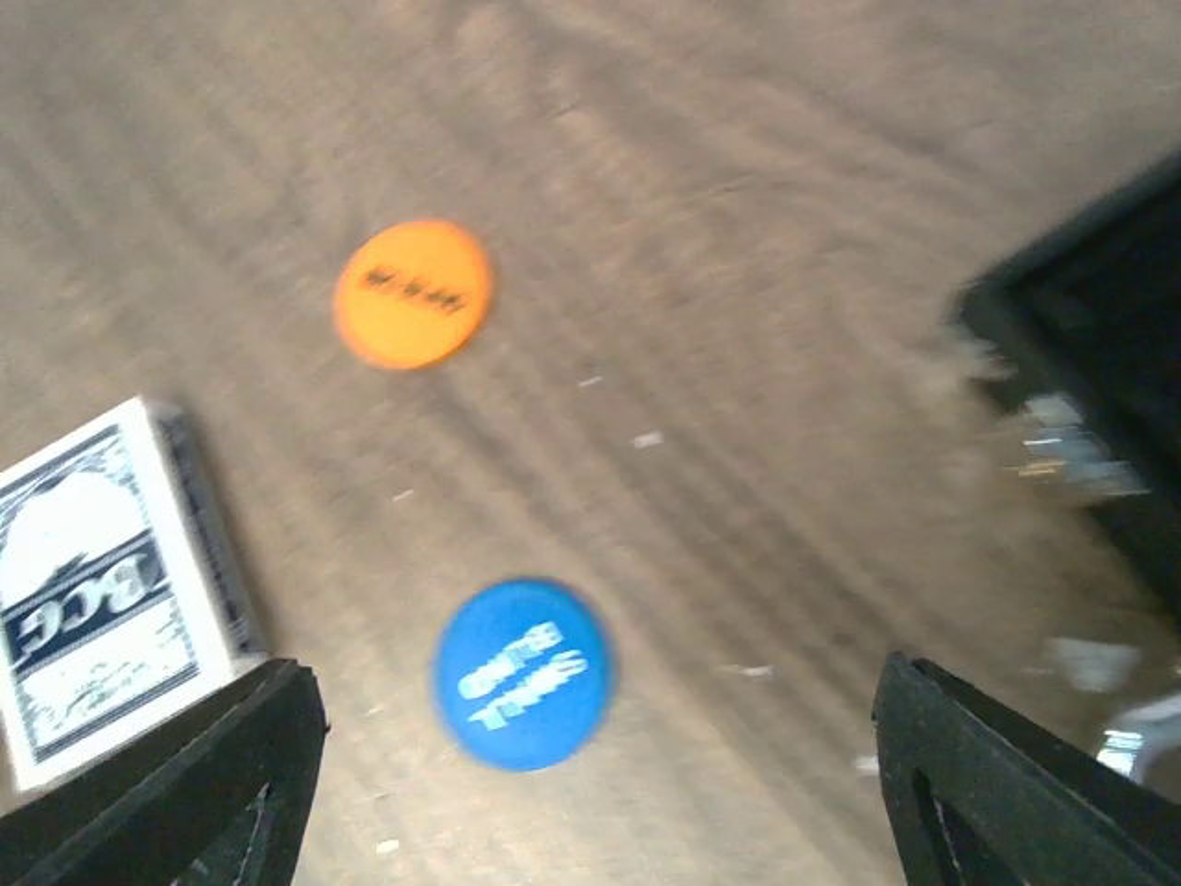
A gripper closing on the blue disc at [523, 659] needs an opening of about 4.8 cm.
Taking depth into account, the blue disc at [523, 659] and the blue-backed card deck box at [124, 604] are 11.3 cm apart.
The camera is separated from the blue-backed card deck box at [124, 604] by 19.9 cm.
